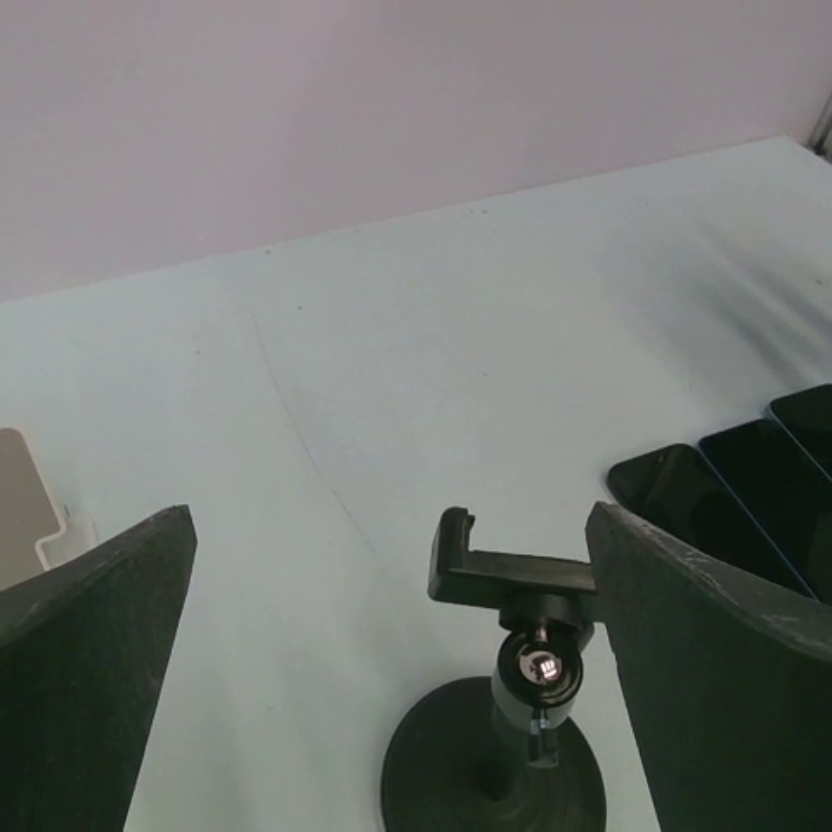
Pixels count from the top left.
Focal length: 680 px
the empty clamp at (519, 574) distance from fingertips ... 84 mm
